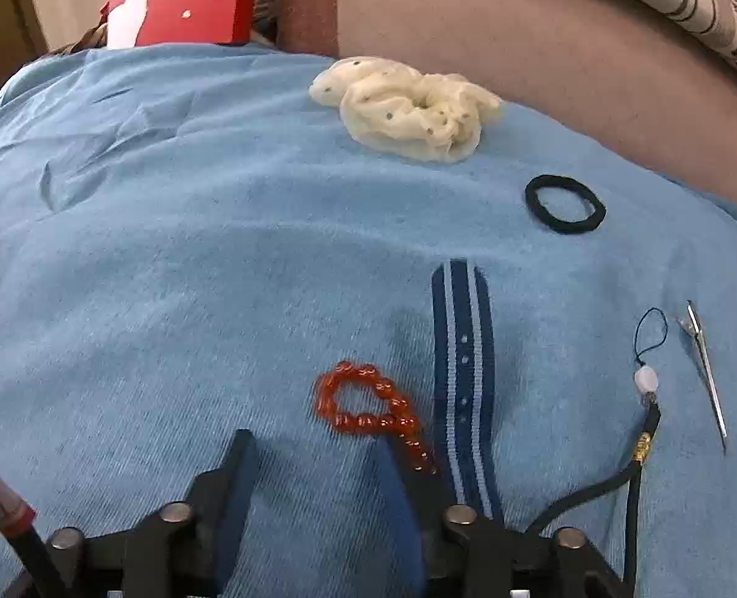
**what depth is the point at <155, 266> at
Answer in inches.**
5.6

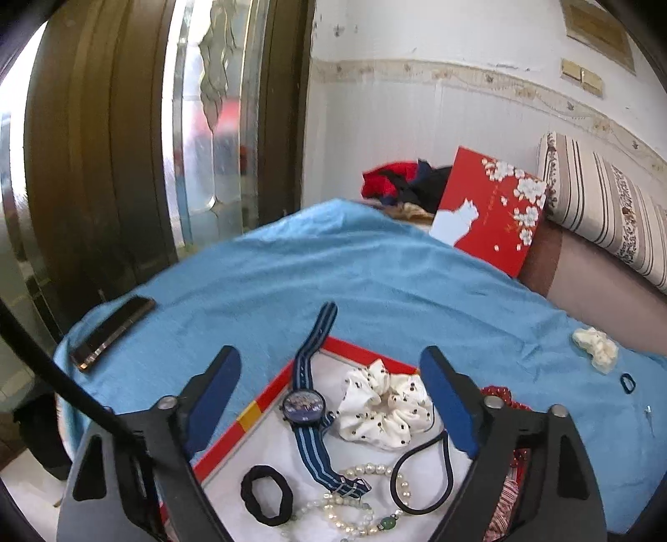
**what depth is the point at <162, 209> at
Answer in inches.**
22.7

